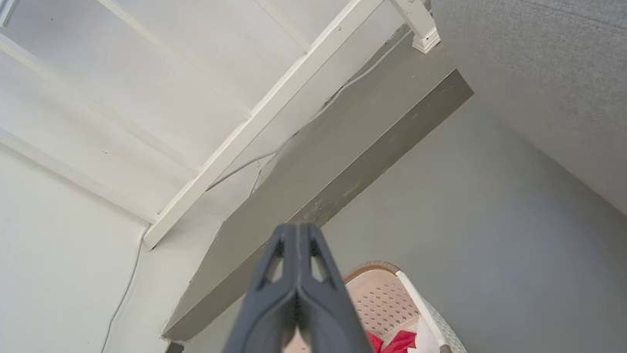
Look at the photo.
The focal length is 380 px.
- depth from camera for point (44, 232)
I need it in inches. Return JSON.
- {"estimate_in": 33.5}
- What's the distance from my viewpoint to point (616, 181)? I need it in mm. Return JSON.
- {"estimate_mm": 317}
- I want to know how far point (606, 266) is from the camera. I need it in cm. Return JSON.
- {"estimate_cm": 45.1}
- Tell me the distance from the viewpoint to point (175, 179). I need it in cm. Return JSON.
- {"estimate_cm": 107.7}
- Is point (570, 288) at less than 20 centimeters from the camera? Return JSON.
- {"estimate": false}
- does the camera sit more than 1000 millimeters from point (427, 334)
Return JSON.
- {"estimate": false}
